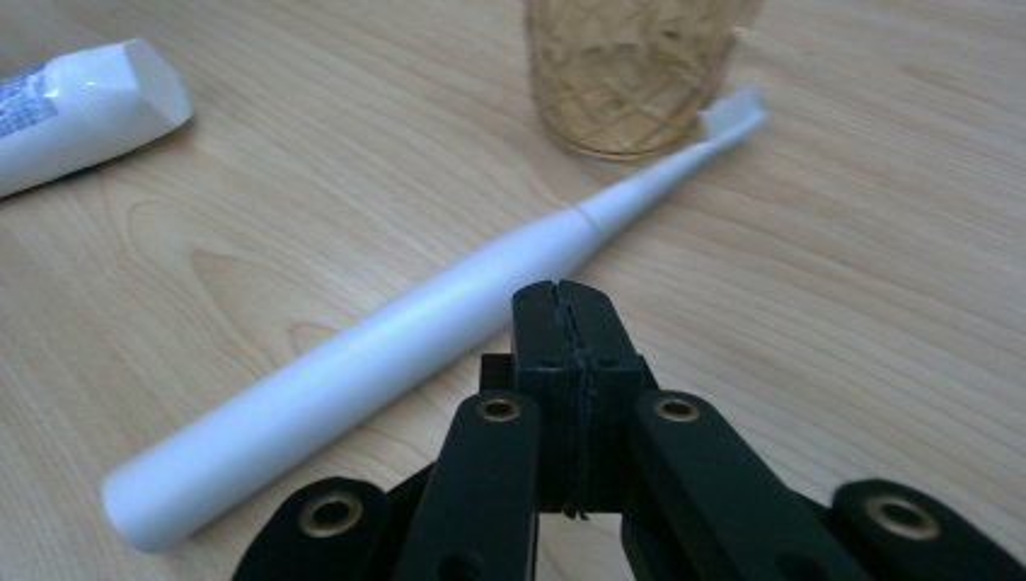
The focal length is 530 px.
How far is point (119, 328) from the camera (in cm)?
18.1
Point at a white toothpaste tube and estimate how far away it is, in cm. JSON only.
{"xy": [95, 102], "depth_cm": 19.7}
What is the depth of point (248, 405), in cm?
13.9
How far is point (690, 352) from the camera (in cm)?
15.7
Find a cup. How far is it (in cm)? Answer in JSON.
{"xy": [627, 54], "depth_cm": 16.4}
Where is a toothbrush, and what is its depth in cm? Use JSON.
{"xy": [173, 490], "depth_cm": 12.8}
